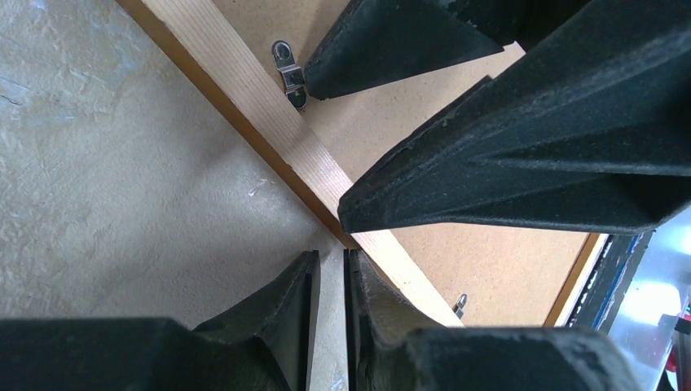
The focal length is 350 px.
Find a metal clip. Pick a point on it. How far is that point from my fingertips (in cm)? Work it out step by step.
Where the fingertips would meet: pixel (332, 258), depth ≈ 14.8 cm
Metal clip: pixel (291, 71), depth ≈ 12.5 cm
Forward = object depth − fingertip depth = 12.5 − 14.8 = -2.3 cm
Right of the fingertips ≈ -1.3 cm
Down from the fingertips ≈ -7.0 cm
Straight-line distance = √(forward² + right² + down²) = √((-2.3)² + (-1.3)² + (-7.0)²) = 7.5 cm
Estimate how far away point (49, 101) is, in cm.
9.2
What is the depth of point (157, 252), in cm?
11.5
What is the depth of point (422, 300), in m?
0.172
